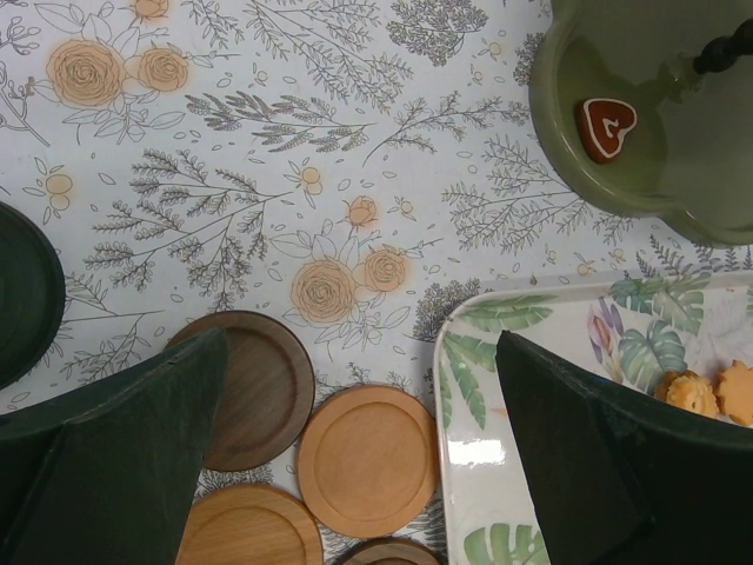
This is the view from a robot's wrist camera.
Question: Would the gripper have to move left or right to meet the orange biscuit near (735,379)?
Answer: right

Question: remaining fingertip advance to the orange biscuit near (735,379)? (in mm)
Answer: 77

